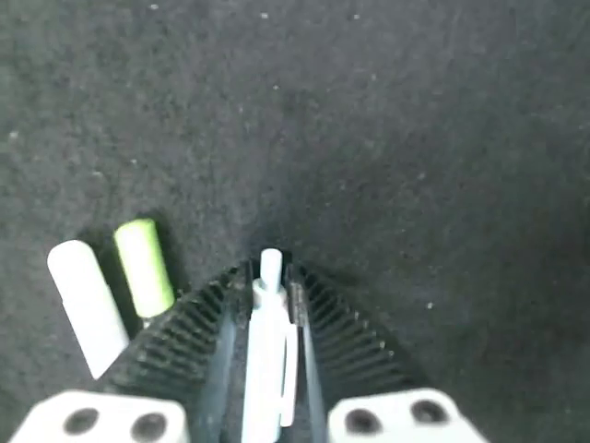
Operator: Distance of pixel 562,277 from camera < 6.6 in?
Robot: Yes
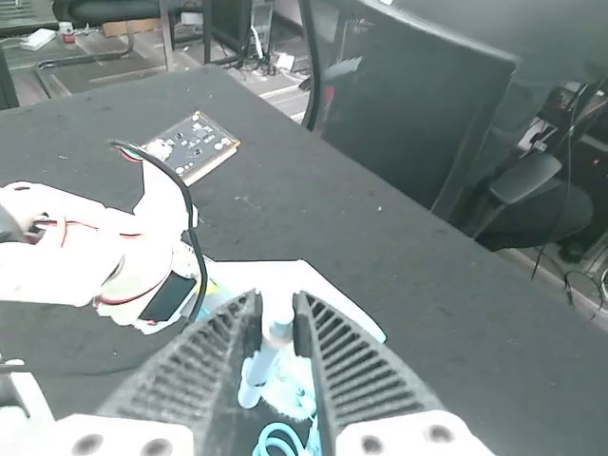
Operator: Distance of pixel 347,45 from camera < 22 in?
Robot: No
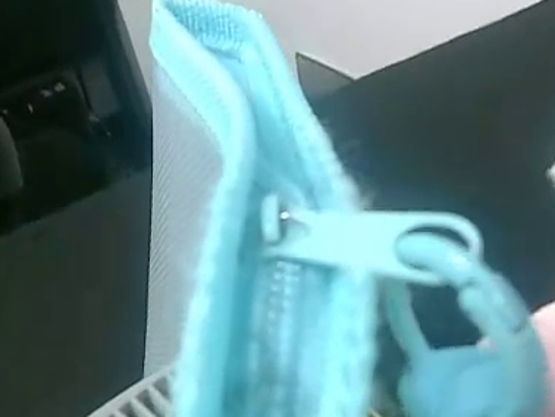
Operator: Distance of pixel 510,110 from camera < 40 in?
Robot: Yes
